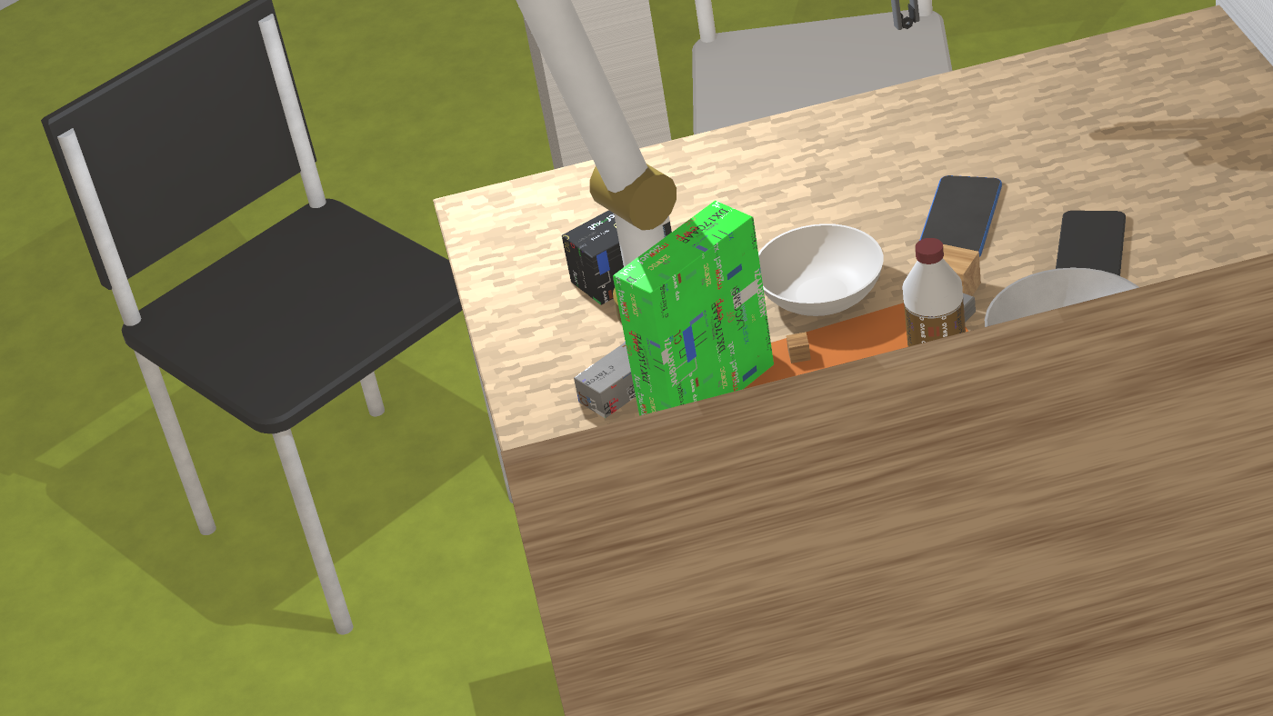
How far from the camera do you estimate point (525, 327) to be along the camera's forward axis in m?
2.759

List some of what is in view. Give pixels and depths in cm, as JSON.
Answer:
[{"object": "phone", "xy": [1092, 240], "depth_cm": 271.6}]

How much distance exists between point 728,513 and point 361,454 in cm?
214.1

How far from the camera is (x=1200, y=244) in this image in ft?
8.836

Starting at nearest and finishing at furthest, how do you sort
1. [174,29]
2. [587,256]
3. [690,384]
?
[690,384] → [587,256] → [174,29]

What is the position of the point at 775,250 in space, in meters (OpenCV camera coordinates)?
(0.165, -0.128, 2.743)

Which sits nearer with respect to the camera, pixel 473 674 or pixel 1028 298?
pixel 1028 298

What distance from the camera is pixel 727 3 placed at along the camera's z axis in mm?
5043

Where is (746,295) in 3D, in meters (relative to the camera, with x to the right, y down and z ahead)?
(0.121, -0.069, 2.548)

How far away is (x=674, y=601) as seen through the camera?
201.8 centimetres

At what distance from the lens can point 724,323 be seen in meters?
2.537

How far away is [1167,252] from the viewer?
2.692 meters

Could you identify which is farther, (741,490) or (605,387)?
(605,387)

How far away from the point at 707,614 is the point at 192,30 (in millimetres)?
3573

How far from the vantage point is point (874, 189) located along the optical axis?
2873mm

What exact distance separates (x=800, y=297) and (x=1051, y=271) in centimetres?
29.6

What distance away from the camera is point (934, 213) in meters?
2.803

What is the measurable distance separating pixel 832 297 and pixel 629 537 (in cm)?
81.7
